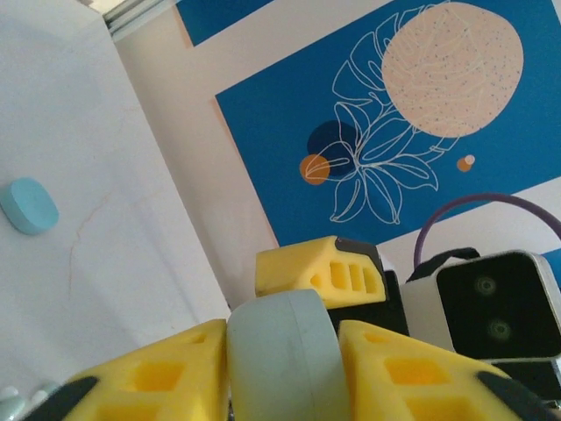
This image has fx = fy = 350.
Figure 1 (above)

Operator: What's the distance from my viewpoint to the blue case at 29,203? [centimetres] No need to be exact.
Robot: 35
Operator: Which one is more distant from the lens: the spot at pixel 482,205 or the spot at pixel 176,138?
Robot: spot at pixel 176,138
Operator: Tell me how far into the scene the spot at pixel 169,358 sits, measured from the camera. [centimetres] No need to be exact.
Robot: 7
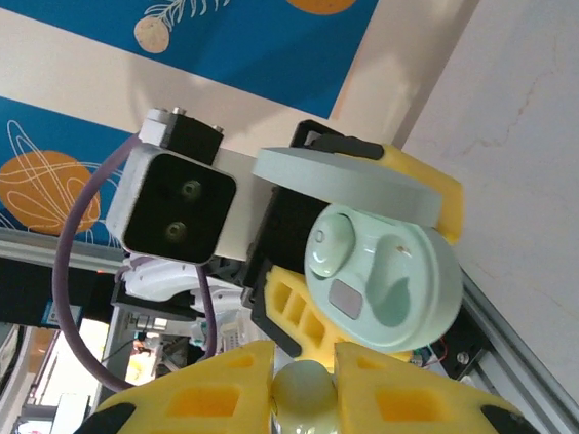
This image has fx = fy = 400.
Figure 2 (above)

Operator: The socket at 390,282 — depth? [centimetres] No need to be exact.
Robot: 11
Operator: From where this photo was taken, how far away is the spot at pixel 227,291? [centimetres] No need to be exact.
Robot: 50
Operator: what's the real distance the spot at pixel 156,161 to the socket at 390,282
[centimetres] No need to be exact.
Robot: 10
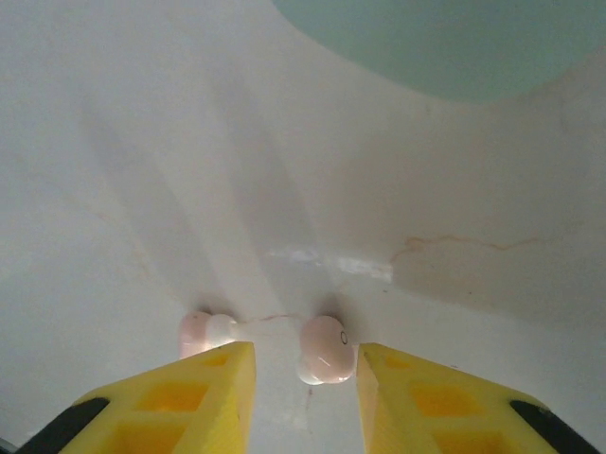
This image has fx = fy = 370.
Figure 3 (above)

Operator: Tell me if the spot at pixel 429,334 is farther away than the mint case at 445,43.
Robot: yes
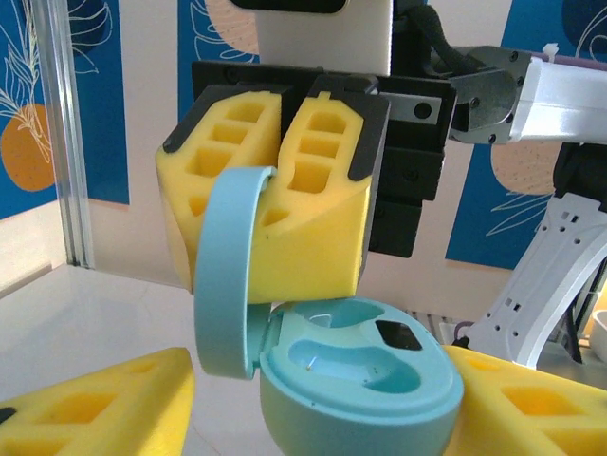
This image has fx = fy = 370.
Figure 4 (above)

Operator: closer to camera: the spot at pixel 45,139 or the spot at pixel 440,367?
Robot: spot at pixel 440,367
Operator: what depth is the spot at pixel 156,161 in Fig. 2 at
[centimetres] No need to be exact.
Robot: 15
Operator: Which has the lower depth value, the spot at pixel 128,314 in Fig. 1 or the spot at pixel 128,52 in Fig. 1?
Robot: spot at pixel 128,314 in Fig. 1
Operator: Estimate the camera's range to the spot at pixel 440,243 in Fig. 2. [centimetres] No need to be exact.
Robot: 11
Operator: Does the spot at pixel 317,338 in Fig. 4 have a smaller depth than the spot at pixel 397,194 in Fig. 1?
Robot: yes
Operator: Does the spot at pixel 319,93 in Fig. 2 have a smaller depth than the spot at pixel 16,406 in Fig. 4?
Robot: no
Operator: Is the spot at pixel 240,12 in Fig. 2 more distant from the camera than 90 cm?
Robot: no
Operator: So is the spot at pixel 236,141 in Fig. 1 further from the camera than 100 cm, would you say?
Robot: no
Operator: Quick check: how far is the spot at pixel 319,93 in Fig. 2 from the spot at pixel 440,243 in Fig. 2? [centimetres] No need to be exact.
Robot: 62
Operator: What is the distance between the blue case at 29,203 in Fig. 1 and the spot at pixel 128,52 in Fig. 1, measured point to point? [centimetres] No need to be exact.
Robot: 53
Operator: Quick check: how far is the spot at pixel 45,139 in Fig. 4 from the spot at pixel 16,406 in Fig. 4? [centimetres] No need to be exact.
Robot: 82
